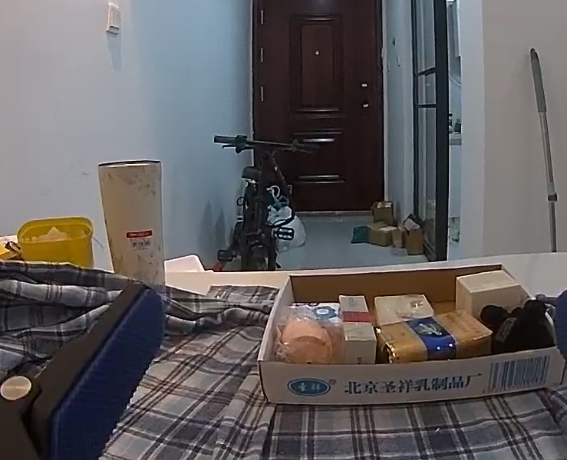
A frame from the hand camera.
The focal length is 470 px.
(1) What's the depth to the spot at 498,363? I need it in metres. Digits only.
Solution: 0.32
(2) What's the distance to the spot at 362,153 from the camera position? I need it in metres. Digits only.
Solution: 4.28
(3) 0.36m: is the spot at 398,451 farther than that from the camera?
Solution: no
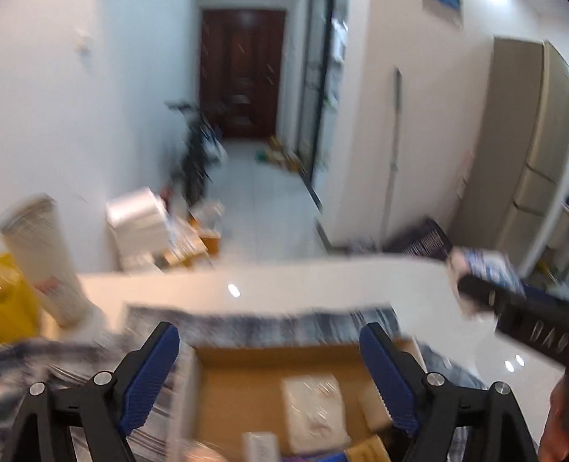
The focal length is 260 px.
(4) What's the depth to the spot at 311,164? I need it in metres. Digits only.
Solution: 2.48
(5) What's the distance to the spot at 337,309 from the camera position? I need it in metres. Digits only.
Solution: 0.34
(6) 5.9m: is the spot at 315,177 farther than that from the camera?
Solution: no
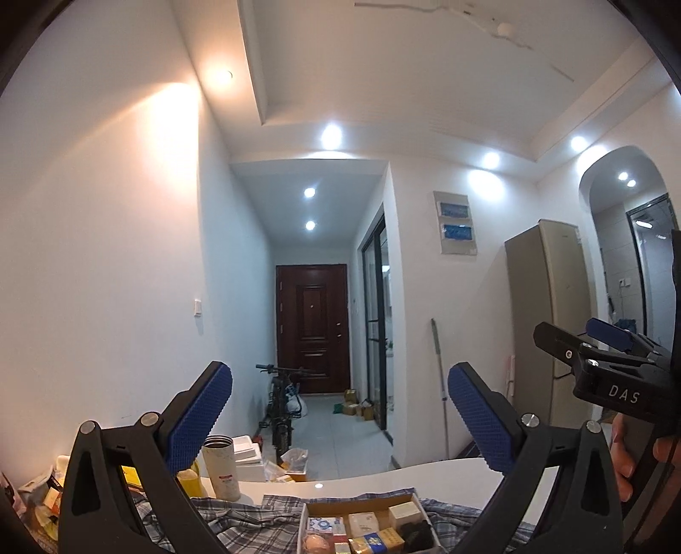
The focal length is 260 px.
(7) What's the depth to the spot at 438,291? I need it in metres. Digits only.
Solution: 1.72
(8) What's the distance to the spot at 542,355 from the camera position? I need it in metres. Digits only.
Solution: 1.38
(9) 4m: is the spot at 245,266 farther than that from the camera?
Solution: no
